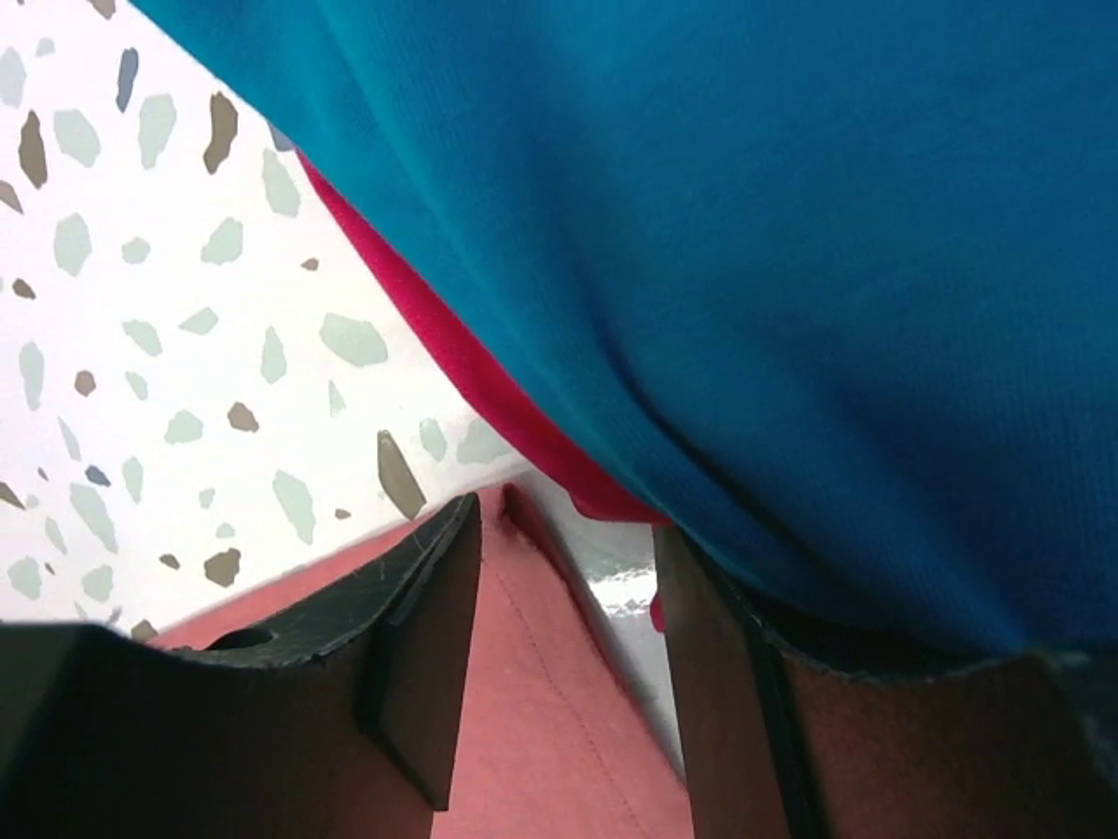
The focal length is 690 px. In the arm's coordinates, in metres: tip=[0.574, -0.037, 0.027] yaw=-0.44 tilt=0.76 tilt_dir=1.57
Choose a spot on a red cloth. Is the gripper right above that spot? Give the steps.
Red cloth: at (483, 383)
Where the gripper would land: (572, 508)
Offset right in the picture ≈ -0.018 m
Offset up in the picture ≈ 0.028 m
Picture right, in the arm's axes = (cos(yaw), sin(yaw)) = (cos(-0.44), sin(-0.44)) = (0.905, -0.426)
Picture up, in the arm's axes = (-sin(yaw), cos(yaw)) = (0.426, 0.905)
Move = offset right × picture right + offset up × picture up = -0.018 × (0.905, -0.426) + 0.028 × (0.426, 0.905) = (-0.004, 0.033) m
Target = tip + move = (0.574, -0.037) + (-0.004, 0.033) = (0.570, -0.004) m
Distance to move = √((-0.004)² + 0.033²) = 0.033 m
Lined up (within 0.02 m)? 0.033 ≥ 0.02, so no
